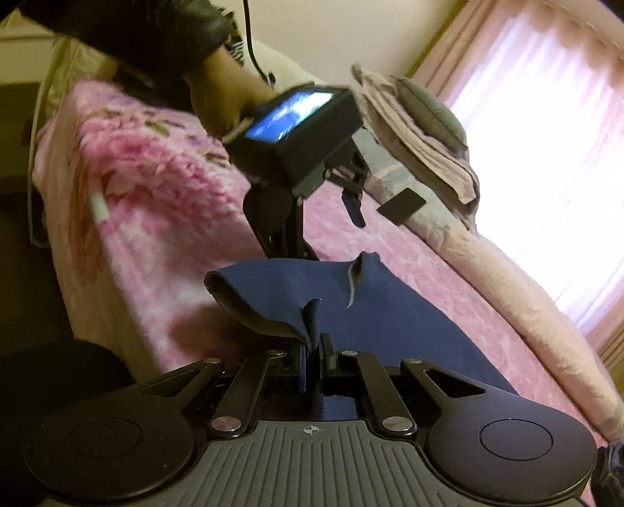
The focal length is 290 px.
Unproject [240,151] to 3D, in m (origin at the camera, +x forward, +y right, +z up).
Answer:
(0.191, -0.049, 0.083)

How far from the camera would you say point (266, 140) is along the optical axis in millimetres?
172

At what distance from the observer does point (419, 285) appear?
0.476 m

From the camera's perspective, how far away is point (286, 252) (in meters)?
0.262

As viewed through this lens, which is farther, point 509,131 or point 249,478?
point 509,131

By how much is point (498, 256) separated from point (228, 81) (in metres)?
0.834

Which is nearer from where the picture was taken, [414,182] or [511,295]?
[511,295]

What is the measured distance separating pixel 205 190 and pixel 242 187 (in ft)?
0.254

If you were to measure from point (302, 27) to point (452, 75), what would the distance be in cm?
109.1

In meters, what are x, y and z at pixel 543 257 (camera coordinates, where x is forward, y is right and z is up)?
(1.317, 1.443, 0.062)

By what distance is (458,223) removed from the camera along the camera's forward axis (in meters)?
0.729

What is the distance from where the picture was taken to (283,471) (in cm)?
4.2

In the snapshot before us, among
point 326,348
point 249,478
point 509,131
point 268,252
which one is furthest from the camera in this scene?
point 509,131

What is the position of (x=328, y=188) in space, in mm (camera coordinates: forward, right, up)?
(634, 46, 179)

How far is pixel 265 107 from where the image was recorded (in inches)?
7.66

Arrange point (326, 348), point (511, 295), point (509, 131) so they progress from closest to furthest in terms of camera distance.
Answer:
point (326, 348) → point (511, 295) → point (509, 131)

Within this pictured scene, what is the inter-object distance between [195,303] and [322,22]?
4.915 feet

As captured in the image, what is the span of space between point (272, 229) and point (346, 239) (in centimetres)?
22.4

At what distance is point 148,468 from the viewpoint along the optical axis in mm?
37

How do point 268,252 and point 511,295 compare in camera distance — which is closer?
point 268,252

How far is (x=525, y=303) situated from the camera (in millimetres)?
599

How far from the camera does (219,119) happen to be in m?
0.202

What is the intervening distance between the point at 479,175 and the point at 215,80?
70.38 inches
